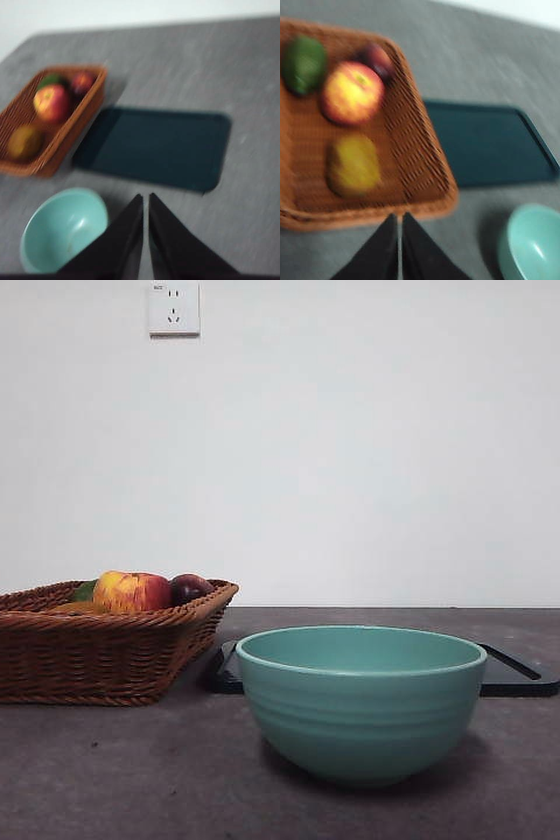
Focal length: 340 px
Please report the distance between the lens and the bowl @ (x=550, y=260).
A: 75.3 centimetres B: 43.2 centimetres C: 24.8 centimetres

B

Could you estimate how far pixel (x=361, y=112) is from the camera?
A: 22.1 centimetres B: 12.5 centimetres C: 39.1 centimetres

C

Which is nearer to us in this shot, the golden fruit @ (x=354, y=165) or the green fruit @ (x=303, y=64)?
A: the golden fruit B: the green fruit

A

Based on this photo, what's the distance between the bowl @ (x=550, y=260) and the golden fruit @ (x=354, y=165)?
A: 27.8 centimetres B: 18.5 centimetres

A

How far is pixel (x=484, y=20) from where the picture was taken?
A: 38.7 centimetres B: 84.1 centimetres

B

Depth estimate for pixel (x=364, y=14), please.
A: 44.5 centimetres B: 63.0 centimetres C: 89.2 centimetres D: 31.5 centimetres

B

